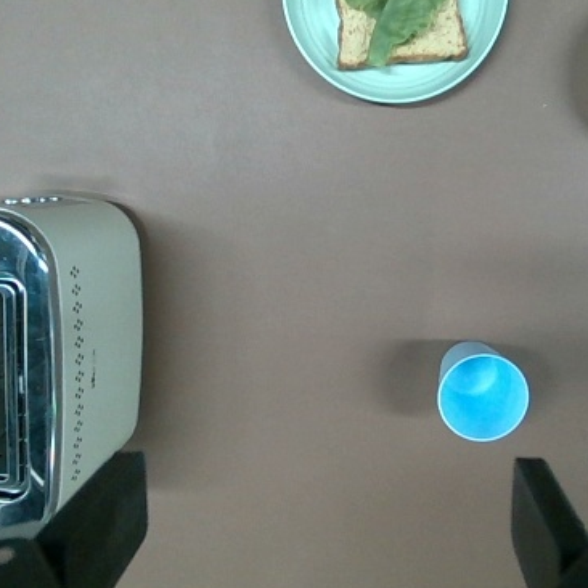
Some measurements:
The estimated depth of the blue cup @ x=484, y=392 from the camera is 0.59 m.
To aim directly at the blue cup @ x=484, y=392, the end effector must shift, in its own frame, down.
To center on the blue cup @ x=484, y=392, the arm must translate right.
